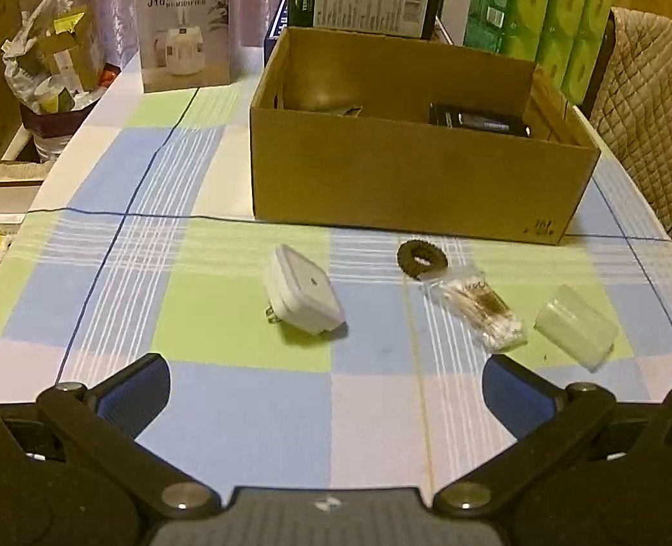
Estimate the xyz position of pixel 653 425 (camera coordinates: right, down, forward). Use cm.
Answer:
(5.8, 2.9, 7.1)

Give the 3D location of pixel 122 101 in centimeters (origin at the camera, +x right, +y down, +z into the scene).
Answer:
(-31.5, -24.9, 62.5)

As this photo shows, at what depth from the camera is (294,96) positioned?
1.968 feet

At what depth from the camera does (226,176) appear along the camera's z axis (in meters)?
0.53

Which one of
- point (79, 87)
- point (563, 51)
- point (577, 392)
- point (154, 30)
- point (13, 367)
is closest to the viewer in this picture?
point (577, 392)

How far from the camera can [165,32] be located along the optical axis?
583mm

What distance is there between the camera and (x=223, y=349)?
0.38 m

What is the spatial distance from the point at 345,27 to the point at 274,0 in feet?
3.50

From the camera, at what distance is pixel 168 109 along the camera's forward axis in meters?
0.62

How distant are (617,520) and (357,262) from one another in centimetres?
41.2

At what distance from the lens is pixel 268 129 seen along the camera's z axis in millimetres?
407

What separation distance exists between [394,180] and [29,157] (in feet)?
3.82

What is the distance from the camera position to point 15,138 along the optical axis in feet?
3.57

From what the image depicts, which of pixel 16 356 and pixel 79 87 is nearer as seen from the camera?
pixel 16 356

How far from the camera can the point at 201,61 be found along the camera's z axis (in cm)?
63.4

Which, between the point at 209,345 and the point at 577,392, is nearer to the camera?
the point at 577,392

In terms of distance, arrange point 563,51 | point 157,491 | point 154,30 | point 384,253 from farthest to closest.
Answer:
point 563,51, point 154,30, point 384,253, point 157,491

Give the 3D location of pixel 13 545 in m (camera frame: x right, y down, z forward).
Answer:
(-0.041, 0.036, 0.043)

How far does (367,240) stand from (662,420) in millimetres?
416

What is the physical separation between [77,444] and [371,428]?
0.963 ft

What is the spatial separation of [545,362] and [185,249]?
0.35 meters

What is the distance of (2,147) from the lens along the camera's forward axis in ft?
3.41

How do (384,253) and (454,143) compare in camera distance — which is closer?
(454,143)
